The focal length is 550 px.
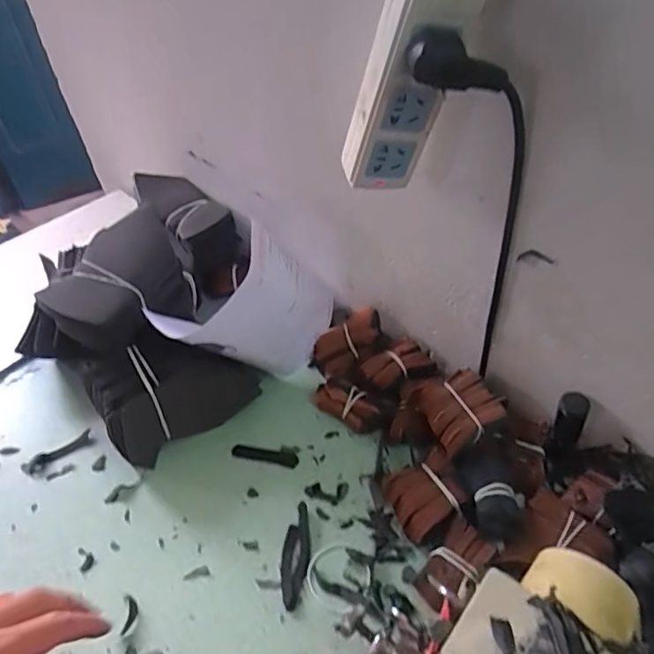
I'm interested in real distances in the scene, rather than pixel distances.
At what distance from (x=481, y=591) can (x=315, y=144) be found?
0.438m

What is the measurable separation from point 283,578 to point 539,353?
11.61 inches

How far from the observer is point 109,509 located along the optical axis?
19.67 inches

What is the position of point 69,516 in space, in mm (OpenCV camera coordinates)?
(-234, 172, 495)

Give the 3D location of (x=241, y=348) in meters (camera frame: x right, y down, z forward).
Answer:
(-0.082, 0.021, 0.527)

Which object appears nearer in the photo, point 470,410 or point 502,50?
point 502,50

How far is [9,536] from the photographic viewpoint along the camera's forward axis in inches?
18.99

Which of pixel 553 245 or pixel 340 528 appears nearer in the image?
pixel 553 245

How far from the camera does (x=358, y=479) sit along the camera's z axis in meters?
0.515

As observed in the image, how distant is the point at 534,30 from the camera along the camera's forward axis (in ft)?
1.115

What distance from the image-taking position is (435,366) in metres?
0.567

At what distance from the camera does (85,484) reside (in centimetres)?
51.8

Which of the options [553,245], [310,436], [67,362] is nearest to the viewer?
[553,245]

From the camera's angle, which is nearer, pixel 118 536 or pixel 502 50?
pixel 502 50

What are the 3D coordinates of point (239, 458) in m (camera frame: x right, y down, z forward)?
(-0.086, 0.129, 0.534)

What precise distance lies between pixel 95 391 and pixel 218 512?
0.527 feet

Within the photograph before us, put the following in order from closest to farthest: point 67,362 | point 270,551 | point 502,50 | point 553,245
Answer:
point 502,50 < point 553,245 < point 270,551 < point 67,362

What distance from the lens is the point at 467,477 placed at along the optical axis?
47.8 centimetres

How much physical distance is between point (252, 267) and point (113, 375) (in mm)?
169

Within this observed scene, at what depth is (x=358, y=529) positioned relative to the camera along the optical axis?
0.482 meters

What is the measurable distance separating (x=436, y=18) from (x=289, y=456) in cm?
38.9

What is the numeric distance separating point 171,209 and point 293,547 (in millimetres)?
439

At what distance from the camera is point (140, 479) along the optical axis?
1.708 ft
